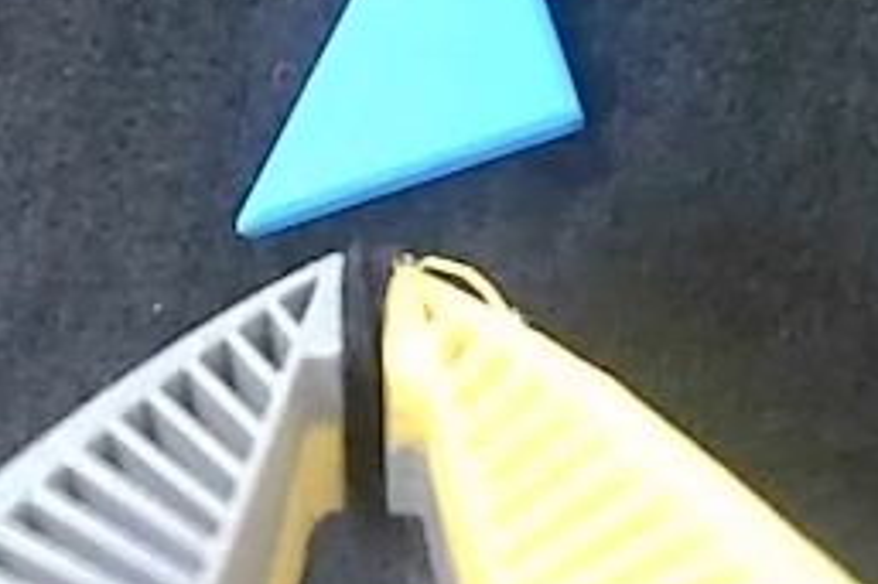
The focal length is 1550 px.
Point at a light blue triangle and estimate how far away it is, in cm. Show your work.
Position in the image: (428, 39)
Opposite edges: (345, 6), (582, 128)
Apparent span = √((582 - 345)² + (128 - 6)²) = 267 px
Actual span ≈ 2.4 cm
Distance = focal length · actual span / apparent span = 1550 · 2.4 / 267 = 13.9 cm
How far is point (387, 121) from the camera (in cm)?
13.9
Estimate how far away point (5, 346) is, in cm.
15.2
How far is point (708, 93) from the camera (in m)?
0.144
